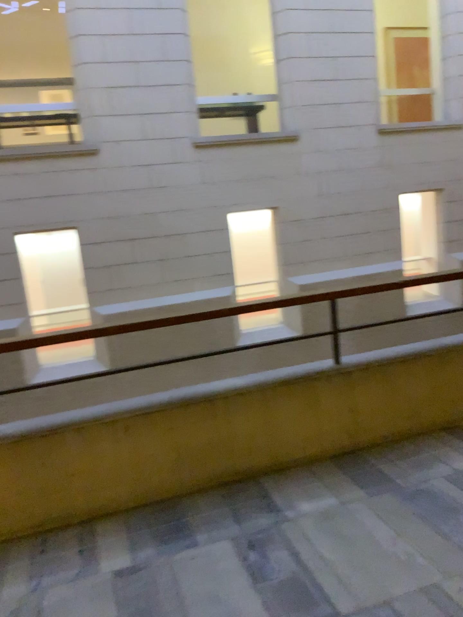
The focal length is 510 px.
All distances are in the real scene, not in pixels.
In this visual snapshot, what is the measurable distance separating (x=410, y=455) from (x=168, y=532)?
1.33 metres

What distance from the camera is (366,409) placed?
3.00m

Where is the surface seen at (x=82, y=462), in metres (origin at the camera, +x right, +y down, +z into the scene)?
(-0.73, 0.79, 2.53)

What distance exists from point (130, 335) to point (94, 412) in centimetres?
42

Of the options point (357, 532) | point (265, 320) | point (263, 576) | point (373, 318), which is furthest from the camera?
point (373, 318)

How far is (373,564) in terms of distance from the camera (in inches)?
78.1

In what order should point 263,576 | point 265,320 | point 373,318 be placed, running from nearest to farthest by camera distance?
point 263,576, point 265,320, point 373,318

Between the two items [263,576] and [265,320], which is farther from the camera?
[265,320]

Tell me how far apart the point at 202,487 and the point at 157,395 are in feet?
1.78

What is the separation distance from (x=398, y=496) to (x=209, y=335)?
3.97 ft

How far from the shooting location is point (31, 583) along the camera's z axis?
2.09 meters

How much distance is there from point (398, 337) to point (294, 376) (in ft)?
2.51

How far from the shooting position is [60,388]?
2.66 m

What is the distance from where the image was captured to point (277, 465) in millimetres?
2832

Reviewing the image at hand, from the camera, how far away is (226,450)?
2762 mm

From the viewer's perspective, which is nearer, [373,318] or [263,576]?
[263,576]

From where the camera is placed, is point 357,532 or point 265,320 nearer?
point 357,532

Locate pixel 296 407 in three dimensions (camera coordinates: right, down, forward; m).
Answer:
(0.37, 0.59, 2.86)

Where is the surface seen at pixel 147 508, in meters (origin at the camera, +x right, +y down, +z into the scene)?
(-0.41, 1.03, 2.56)

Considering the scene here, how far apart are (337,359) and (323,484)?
742mm

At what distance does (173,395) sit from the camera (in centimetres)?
264

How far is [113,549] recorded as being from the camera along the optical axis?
2.25 meters

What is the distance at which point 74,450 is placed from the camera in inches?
99.0
